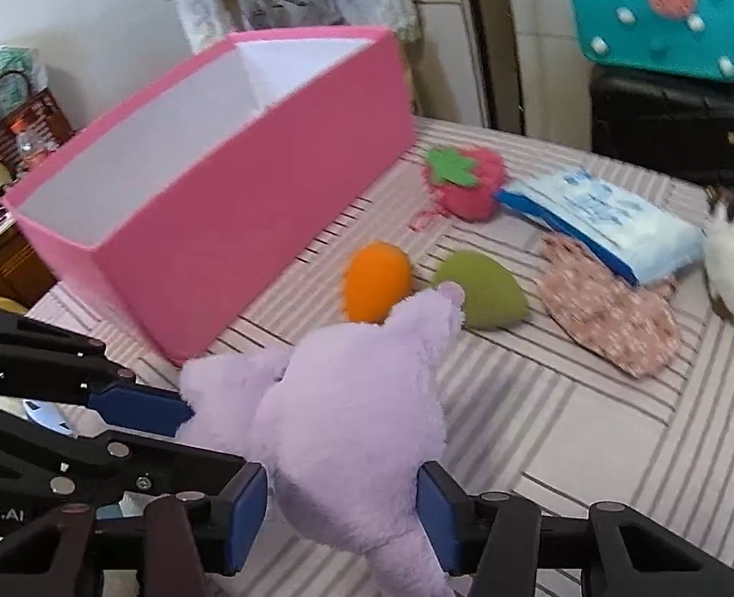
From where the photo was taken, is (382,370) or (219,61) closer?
(382,370)

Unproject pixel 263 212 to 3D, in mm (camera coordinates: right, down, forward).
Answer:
(-64, -54, 321)

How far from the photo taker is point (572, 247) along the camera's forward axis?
273 mm

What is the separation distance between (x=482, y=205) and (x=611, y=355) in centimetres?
13.5

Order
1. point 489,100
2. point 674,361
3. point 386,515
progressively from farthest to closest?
point 489,100 → point 674,361 → point 386,515

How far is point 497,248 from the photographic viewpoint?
0.321 meters

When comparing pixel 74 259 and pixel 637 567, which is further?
pixel 74 259

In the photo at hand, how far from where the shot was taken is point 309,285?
0.337 meters

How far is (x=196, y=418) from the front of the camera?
17.8 centimetres

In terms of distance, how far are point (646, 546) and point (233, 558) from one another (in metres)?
0.084

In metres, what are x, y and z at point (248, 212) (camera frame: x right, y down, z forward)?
(-0.071, -0.053, 0.312)

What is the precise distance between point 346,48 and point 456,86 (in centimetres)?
98.8

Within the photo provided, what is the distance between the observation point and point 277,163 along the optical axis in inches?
12.42

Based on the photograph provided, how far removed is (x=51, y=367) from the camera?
0.554ft

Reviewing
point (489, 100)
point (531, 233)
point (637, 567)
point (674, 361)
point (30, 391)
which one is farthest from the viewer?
point (489, 100)

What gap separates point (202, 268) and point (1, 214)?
95.1 centimetres

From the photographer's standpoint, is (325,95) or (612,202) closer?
(612,202)

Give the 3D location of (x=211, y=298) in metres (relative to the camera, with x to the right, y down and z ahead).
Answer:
(-0.094, -0.001, 0.308)

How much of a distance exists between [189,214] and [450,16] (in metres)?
1.119

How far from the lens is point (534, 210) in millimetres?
310

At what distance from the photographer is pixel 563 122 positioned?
106.4cm

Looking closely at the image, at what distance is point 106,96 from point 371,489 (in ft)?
4.944

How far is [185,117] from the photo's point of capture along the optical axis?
45.7 centimetres
